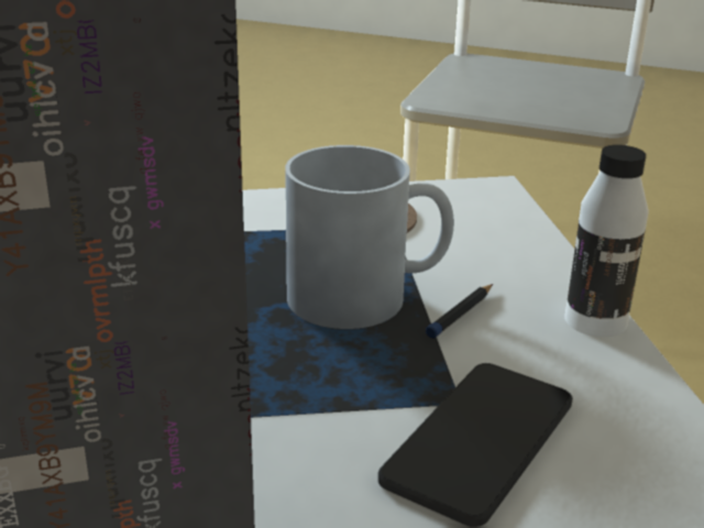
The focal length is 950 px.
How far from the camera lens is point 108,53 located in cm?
30.8

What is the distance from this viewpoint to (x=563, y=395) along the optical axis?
61.8cm

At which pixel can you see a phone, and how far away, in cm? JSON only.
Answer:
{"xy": [475, 443], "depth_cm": 57.3}

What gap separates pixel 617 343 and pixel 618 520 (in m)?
0.186

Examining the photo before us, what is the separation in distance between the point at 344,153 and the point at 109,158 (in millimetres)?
411

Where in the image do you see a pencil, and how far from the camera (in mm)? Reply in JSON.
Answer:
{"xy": [457, 311], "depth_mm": 705}

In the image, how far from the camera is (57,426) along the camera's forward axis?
14.51 inches

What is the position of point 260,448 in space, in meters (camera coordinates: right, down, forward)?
(-0.056, 0.112, 0.578)

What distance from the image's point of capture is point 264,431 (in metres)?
0.592

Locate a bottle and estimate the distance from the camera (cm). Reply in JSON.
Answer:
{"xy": [608, 244], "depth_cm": 66.1}

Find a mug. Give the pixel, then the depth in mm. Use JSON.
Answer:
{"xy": [352, 234], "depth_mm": 661}

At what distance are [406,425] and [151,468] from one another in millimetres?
241

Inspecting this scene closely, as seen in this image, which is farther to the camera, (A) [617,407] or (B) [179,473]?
(A) [617,407]

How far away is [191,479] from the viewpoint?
398 millimetres

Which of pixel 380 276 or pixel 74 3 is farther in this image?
pixel 380 276

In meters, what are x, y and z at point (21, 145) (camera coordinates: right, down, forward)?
(-0.109, -0.039, 0.314)

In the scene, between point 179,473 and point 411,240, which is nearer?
point 179,473

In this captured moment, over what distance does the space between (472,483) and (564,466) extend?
0.064 meters

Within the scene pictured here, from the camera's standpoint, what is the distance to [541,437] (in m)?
0.580

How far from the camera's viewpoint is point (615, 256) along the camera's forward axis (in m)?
0.665

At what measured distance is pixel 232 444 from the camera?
1.299ft
